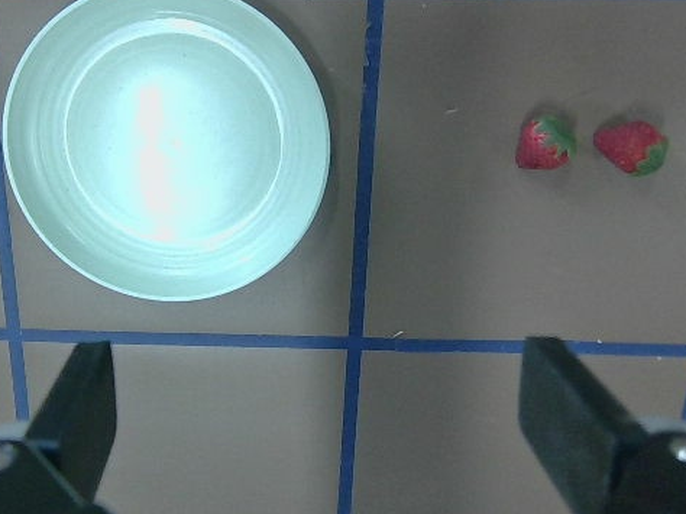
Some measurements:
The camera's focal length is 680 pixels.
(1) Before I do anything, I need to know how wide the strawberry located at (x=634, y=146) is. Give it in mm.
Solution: around 33 millimetres
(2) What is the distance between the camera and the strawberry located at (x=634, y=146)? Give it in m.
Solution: around 0.392 metres
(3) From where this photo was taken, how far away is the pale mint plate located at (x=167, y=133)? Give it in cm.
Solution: around 42.2 centimetres
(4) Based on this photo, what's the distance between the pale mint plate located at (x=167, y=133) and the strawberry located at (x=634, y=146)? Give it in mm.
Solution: around 277 millimetres
